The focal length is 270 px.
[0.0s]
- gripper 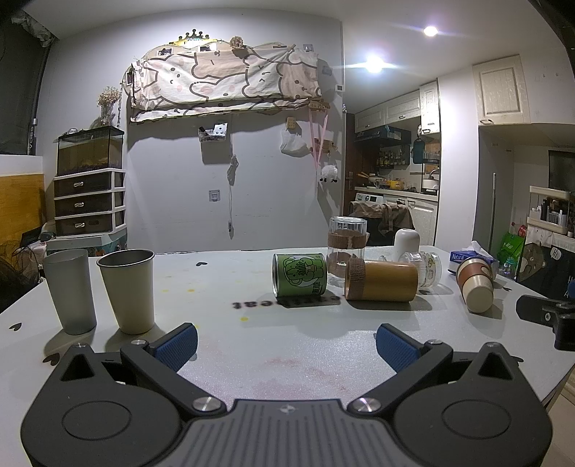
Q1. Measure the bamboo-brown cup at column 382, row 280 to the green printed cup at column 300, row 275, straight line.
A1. 13.0 cm

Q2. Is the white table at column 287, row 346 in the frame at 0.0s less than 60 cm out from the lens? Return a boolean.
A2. true

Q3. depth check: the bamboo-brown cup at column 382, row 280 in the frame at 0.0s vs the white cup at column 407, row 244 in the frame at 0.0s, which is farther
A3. the white cup

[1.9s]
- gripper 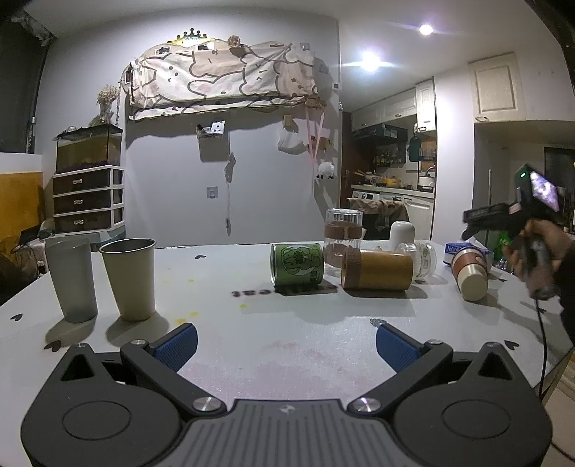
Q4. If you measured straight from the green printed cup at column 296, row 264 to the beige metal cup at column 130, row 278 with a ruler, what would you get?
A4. 25.1 cm

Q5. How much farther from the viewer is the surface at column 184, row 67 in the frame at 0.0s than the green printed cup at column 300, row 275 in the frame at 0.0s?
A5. 65.6 cm

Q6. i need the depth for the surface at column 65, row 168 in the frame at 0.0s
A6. 89.7 cm

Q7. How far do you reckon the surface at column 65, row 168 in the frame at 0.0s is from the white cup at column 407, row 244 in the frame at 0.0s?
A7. 135.0 cm

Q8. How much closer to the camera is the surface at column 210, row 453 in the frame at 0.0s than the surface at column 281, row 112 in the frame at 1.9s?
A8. 121.7 cm

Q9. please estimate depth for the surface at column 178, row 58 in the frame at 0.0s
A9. 106.3 cm

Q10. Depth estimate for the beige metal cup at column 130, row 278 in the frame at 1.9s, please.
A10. 29.8 cm

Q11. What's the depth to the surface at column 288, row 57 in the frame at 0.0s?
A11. 117.1 cm

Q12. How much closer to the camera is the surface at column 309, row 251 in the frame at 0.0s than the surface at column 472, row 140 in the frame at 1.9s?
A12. 76.8 cm

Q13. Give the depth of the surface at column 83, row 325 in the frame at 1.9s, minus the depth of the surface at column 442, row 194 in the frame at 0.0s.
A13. -161.7 cm

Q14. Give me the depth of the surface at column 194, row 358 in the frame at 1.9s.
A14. 25.3 cm

